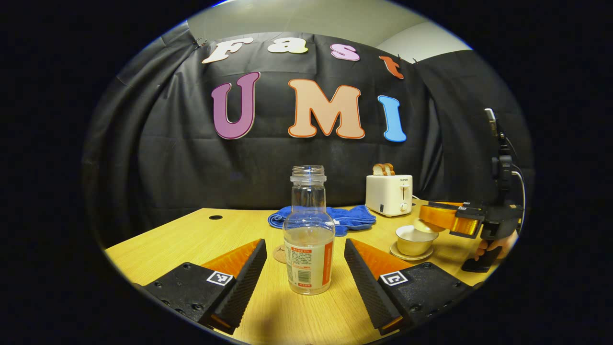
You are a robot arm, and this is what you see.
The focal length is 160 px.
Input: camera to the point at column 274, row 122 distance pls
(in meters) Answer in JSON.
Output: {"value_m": 0.579}
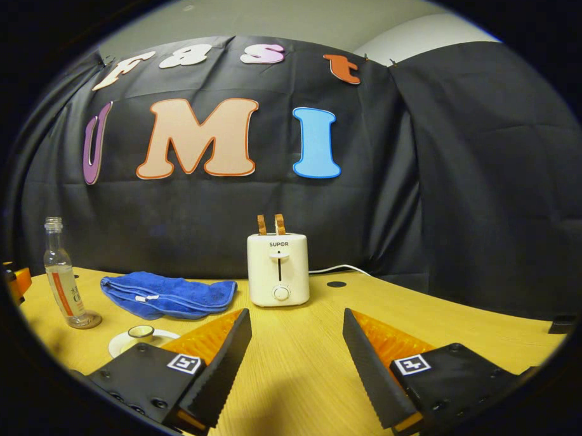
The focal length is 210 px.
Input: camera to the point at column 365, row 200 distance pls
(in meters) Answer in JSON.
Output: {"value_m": 0.712}
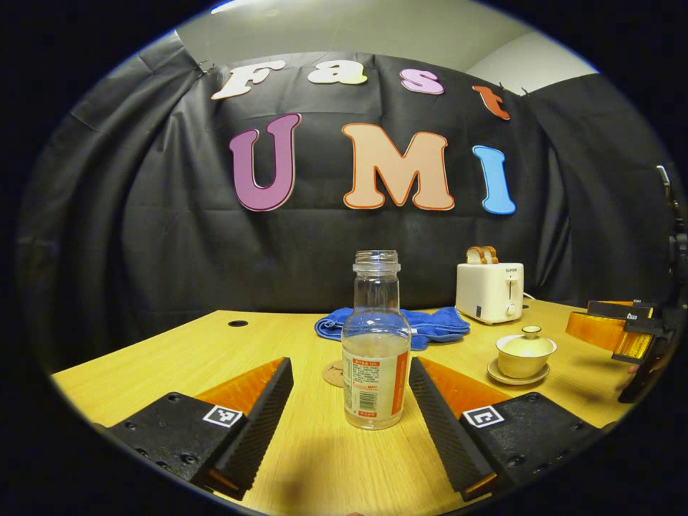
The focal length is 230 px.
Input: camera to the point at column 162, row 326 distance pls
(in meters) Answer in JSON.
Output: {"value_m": 0.581}
